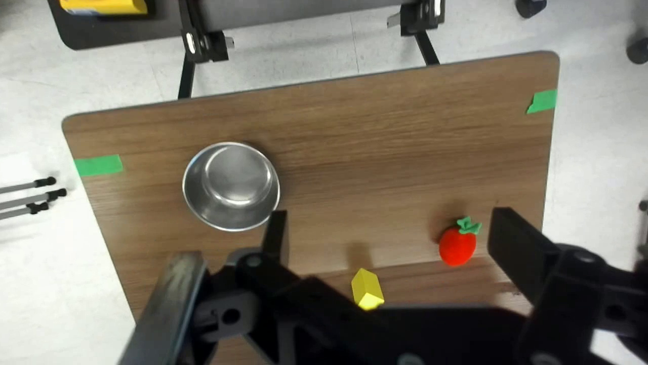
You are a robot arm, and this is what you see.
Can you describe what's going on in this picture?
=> A camera looks down past dark gripper parts at a brown table standing on a pale floor. A shiny metal bowl, a small yellow block and a red item with a green top are spread out on the table. Part of another, darker surface with something yellow on it shows at the top edge.
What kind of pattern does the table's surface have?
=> It has a brown wood-grain pattern with streaks running along its length.
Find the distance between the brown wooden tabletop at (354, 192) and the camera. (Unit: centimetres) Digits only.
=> 52.5
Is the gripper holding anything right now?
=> No, its dark jaws are spread apart and nothing is held between them.
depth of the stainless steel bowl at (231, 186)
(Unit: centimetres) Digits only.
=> 51.1
